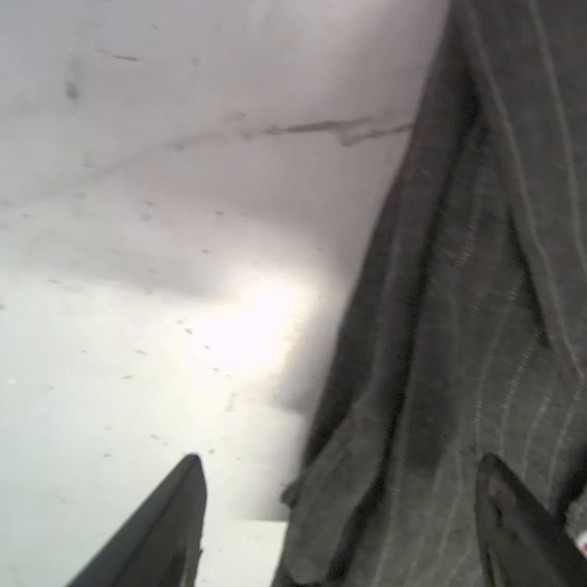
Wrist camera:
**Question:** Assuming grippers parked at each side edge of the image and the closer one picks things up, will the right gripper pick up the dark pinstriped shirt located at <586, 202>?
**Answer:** yes

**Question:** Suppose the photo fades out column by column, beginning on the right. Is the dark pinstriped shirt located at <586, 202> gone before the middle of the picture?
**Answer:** yes

